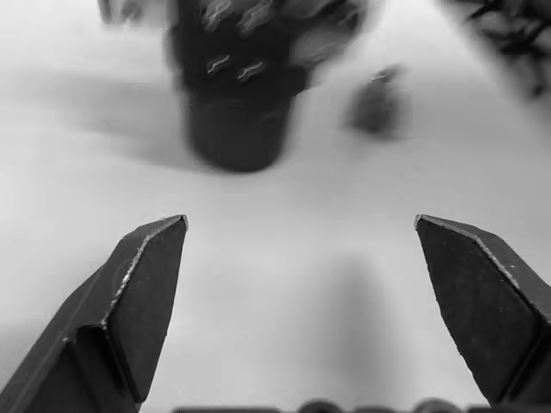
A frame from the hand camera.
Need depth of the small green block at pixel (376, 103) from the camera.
6.9 in.
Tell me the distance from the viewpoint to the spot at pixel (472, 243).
Roughly 2.9 in from the viewpoint.
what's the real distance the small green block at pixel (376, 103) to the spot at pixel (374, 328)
Estimated: 4.5 in.
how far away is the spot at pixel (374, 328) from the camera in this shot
It's about 4.4 in away.
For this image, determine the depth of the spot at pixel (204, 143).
It's roughly 5.6 in from the lens.
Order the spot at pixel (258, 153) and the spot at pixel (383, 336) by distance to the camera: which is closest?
The spot at pixel (383, 336) is the nearer one.
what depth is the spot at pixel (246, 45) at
About 4.0 in from the camera.
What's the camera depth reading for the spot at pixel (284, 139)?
About 5.9 in from the camera.
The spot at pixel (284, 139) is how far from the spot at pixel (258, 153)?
Somewhere around 0.6 in.
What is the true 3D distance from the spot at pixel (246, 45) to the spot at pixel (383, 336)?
Approximately 4.0 in.
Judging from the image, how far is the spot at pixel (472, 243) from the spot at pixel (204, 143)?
They're about 4.2 in apart.
